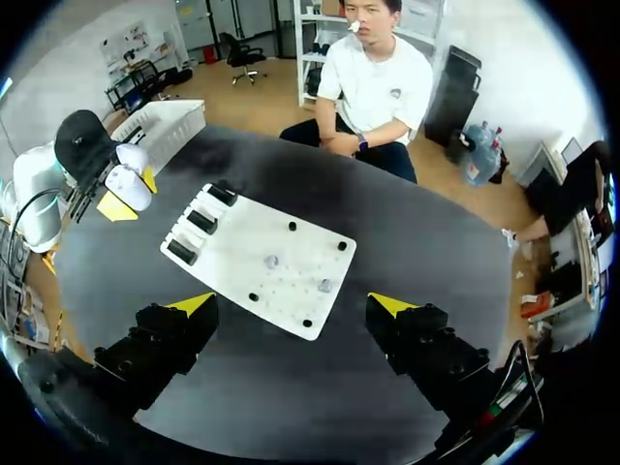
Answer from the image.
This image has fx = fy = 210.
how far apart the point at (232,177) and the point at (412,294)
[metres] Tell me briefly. About 0.382 m.
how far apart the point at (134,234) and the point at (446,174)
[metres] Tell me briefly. About 1.952 m.
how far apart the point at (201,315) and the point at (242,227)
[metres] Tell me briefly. About 0.248 m.
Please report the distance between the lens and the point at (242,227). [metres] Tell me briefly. 0.321 m from the camera.
